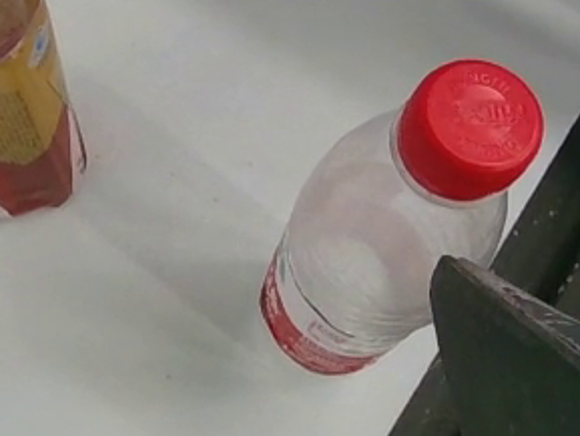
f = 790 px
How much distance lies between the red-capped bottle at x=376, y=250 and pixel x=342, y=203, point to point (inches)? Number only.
0.7

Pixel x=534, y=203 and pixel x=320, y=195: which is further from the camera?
pixel x=534, y=203

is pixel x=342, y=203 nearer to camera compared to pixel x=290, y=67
Yes

